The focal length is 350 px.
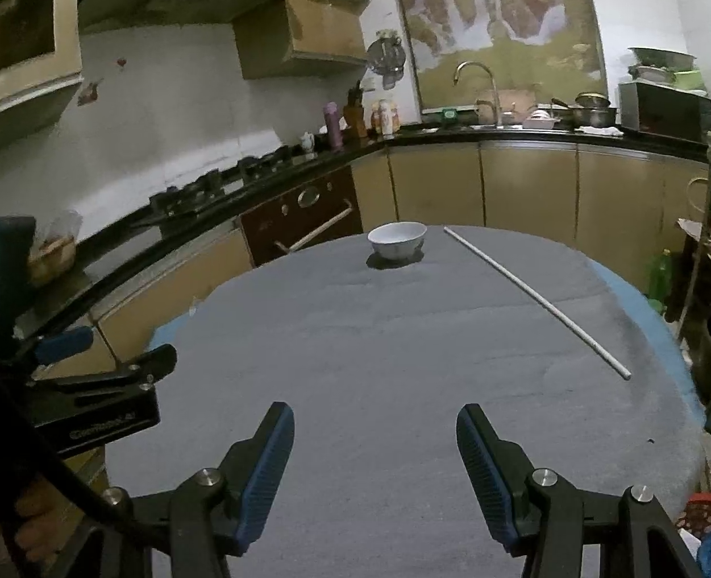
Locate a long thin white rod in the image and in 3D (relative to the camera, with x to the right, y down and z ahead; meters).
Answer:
[542,299], at (0.284, 0.012, 0.479)

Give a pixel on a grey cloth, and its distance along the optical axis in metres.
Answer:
(395,371), 0.422 metres

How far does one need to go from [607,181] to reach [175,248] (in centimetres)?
154.9

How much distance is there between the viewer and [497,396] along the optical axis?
13.74 inches

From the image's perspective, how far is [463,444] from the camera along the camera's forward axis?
4.22 inches

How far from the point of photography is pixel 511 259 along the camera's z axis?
2.038 feet

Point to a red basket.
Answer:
[707,513]

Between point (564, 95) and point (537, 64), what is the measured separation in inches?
9.22

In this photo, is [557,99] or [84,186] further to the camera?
[557,99]

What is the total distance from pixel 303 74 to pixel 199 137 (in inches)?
32.41

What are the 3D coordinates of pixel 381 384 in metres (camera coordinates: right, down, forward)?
(0.030, 0.114, 0.407)

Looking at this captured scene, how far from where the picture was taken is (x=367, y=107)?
199.1cm

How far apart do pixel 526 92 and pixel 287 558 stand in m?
2.163

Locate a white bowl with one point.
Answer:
(398,240)

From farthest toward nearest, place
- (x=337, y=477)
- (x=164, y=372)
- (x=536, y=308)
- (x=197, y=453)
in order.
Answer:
1. (x=536, y=308)
2. (x=197, y=453)
3. (x=337, y=477)
4. (x=164, y=372)

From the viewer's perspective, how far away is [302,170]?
1022 millimetres

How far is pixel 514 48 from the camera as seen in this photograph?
58.56 inches

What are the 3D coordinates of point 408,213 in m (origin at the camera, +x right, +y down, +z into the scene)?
(0.253, -0.367, 1.662)

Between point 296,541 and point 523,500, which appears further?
point 296,541

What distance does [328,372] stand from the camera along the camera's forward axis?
17.50 inches

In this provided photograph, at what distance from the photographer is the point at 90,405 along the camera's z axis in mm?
117
